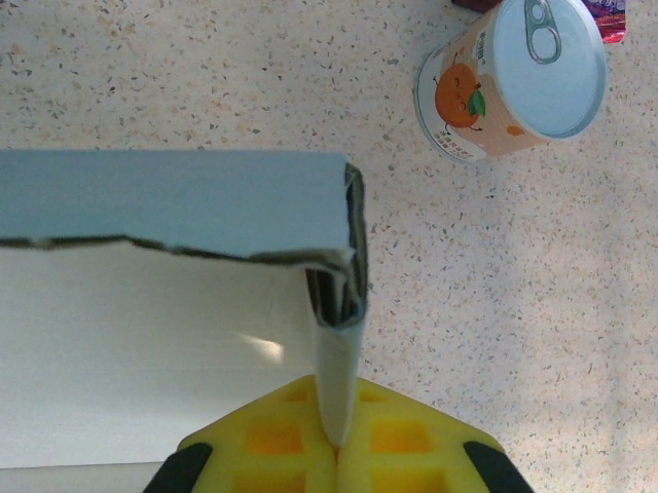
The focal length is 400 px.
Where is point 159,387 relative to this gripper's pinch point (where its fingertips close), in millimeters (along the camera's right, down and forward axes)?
(-73, 23, 74)

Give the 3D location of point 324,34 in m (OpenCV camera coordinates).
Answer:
(-0.003, -0.116, 0.213)

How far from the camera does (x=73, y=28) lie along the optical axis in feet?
0.560

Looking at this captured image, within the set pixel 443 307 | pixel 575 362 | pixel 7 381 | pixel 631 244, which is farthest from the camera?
pixel 631 244

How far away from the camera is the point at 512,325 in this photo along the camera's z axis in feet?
0.860

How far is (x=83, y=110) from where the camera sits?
0.172 metres

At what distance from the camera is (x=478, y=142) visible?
8.46 inches

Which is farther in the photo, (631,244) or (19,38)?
(631,244)

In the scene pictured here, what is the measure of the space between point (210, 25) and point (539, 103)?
0.530 feet

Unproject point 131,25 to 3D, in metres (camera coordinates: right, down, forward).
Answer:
(-0.090, -0.101, 0.179)

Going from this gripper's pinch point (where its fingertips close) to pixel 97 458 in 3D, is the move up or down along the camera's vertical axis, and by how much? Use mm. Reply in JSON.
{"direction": "down", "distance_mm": 55}

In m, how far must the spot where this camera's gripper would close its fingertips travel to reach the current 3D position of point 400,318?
0.143

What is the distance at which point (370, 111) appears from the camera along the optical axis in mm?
224

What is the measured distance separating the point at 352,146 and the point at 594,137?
199mm

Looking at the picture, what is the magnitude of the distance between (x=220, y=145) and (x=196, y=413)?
12.3cm

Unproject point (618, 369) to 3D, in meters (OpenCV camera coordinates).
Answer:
(0.219, 0.090, 0.302)

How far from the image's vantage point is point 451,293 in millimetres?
244

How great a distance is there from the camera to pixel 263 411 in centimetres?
7.4

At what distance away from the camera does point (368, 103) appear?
22.3cm

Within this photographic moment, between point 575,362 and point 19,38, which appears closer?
point 19,38

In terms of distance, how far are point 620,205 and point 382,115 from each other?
0.690ft

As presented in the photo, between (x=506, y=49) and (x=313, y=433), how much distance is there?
18.8cm

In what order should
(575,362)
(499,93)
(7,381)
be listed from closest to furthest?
(7,381)
(499,93)
(575,362)

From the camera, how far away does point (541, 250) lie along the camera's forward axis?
0.272 metres

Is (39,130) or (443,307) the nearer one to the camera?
(39,130)

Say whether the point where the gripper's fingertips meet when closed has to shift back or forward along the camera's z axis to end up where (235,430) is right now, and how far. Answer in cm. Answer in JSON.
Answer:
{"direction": "back", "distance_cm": 2.5}

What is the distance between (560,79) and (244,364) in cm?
20.1
